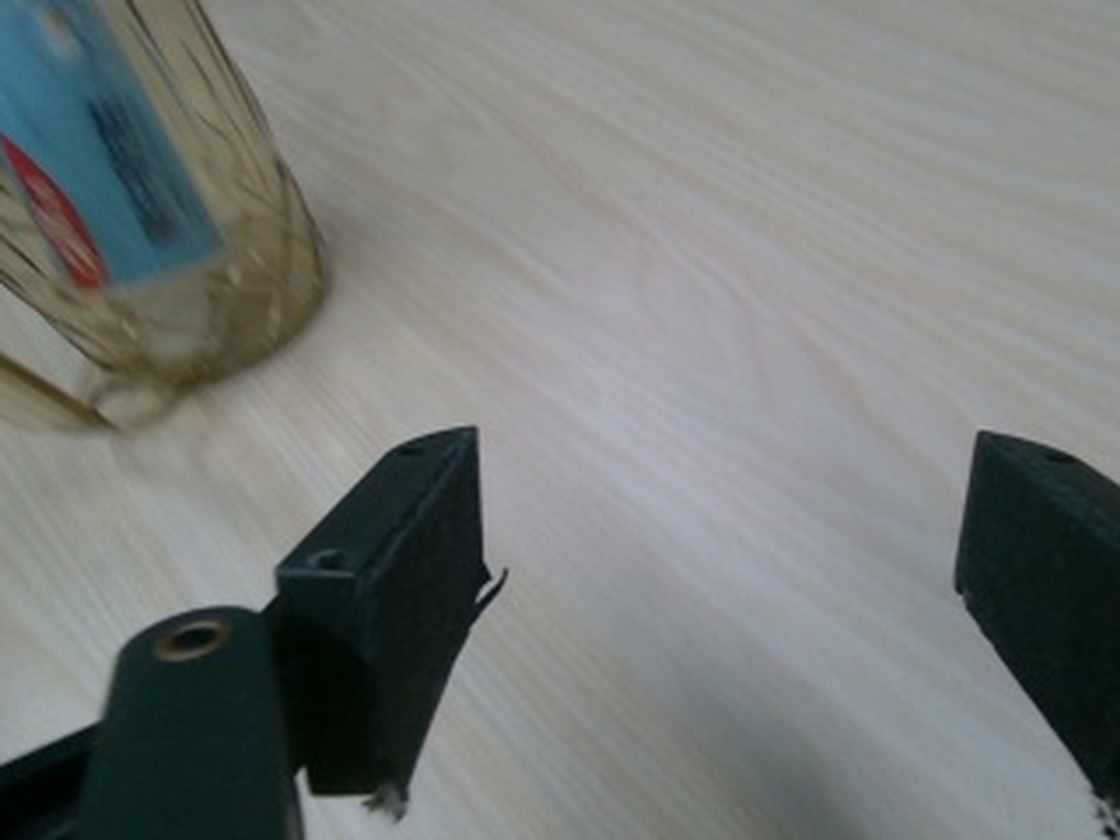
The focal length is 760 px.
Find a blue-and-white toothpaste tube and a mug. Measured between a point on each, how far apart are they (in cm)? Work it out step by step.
Blue-and-white toothpaste tube: at (36, 57), depth ~ 14.7 cm
Mug: at (155, 246), depth ~ 17.9 cm
Gap in the image plane ~ 2.9 cm
Depth gap = 17.9 - 14.7 = 3.2 cm
Straight-line distance = sqrt(gap in the image plane**2 + depth gap**2) = sqrt(2.9**2 + 3.2**2) = 4.3 cm
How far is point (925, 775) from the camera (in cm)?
14.2
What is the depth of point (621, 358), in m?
0.20
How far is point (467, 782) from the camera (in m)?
0.15
